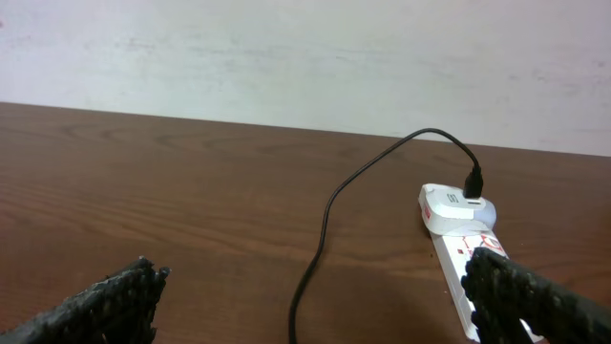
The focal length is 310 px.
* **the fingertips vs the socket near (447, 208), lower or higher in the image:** lower
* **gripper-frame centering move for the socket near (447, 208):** right: 15 cm and down: 10 cm
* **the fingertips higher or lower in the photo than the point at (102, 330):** higher
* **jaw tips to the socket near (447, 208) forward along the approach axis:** 20 cm
